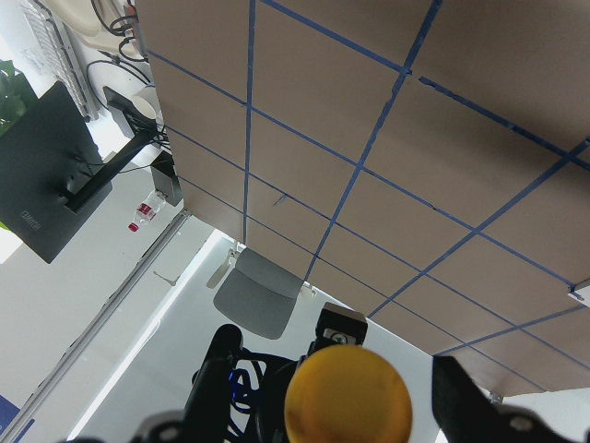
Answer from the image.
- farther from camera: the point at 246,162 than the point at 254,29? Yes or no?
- Yes.
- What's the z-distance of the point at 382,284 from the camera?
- 1.156 meters.
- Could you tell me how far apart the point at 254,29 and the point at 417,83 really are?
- 0.261 meters.
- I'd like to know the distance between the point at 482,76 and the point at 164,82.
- 0.642 meters.
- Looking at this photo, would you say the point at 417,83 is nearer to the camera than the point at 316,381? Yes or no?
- No.
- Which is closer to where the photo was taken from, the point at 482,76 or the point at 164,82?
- The point at 482,76.
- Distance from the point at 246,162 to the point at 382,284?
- 0.489 meters.
